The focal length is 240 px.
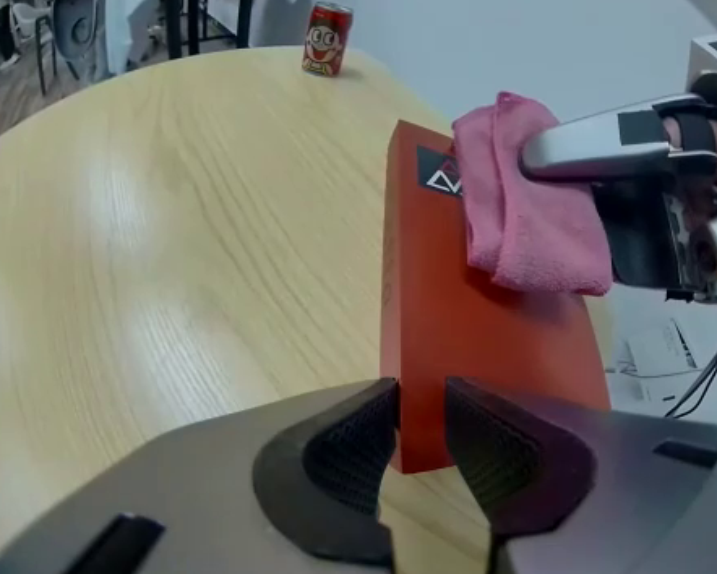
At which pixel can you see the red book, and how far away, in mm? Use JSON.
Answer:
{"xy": [502, 329], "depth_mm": 125}

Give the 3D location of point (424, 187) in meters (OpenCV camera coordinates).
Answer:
(0.044, -0.070, 0.156)

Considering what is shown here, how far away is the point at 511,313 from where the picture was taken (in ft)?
0.423

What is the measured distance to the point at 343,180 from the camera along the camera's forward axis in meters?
0.187

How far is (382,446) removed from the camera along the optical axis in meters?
0.104

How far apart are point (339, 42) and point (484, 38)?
27.65 inches

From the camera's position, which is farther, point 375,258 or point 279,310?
point 375,258

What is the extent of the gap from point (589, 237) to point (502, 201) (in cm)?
5.1

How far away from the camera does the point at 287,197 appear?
0.169 meters

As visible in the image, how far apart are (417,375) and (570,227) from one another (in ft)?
0.358

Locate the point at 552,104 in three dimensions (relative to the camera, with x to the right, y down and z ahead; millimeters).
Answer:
(556, -549, 458)

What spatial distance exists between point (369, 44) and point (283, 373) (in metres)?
1.312

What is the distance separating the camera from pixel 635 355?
520 millimetres

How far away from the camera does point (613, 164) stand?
0.065m

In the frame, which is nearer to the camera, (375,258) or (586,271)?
(586,271)

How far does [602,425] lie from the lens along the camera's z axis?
1.75 inches

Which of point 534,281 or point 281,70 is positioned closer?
point 534,281

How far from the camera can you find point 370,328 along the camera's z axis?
0.471ft
